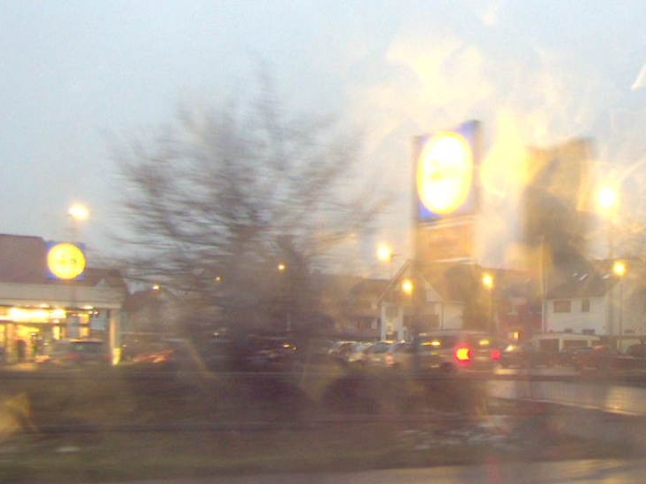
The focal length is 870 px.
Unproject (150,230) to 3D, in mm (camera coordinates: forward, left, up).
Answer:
(16626, 3208, 168)

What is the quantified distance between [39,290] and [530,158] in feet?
125

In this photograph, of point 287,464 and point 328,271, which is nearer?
point 287,464

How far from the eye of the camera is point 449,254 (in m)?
19.7

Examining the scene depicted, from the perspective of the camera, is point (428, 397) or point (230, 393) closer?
point (230, 393)

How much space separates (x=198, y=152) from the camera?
16886 mm

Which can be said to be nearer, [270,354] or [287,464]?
[287,464]

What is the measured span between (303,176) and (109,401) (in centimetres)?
530

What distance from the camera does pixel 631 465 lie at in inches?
402

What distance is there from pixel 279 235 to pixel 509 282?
5.64m

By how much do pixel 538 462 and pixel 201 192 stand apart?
7.71 m

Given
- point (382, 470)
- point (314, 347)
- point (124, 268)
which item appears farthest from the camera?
point (314, 347)

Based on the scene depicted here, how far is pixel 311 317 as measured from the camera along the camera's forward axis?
16009mm

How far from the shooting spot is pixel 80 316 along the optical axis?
3453 cm

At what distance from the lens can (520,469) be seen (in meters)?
9.79

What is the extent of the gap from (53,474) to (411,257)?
12802 mm

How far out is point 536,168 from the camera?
469 inches

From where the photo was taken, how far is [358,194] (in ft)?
56.5

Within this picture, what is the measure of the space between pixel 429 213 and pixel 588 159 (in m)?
9.17

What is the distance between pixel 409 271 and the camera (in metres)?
20.5

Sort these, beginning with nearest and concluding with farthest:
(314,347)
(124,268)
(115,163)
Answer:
(115,163) → (124,268) → (314,347)

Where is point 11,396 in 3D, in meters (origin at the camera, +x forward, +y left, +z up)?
(15.54, 5.50, -2.65)

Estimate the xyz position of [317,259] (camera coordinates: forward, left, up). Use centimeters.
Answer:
(1605, 9, -31)
